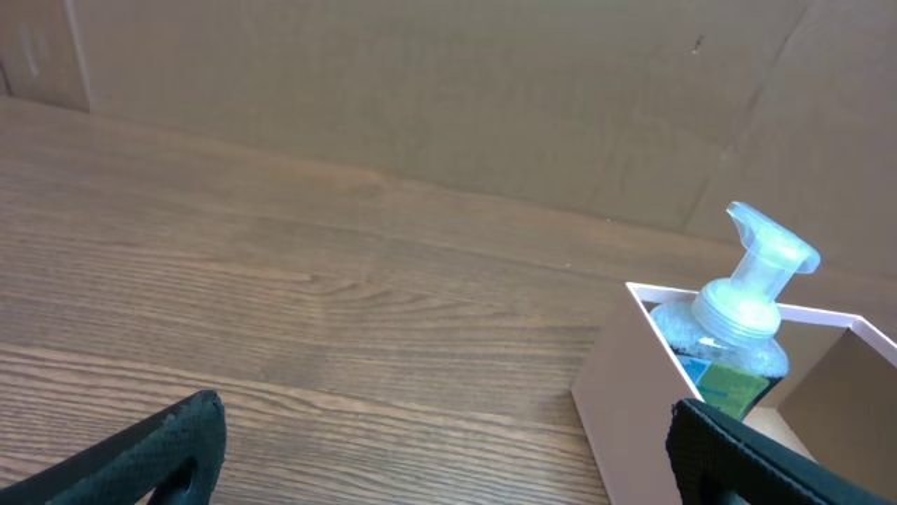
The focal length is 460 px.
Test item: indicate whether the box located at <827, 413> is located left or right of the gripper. right
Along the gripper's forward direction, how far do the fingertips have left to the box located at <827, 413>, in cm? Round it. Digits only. 17
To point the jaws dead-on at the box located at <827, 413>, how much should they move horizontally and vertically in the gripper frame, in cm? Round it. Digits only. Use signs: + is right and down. 28, 18
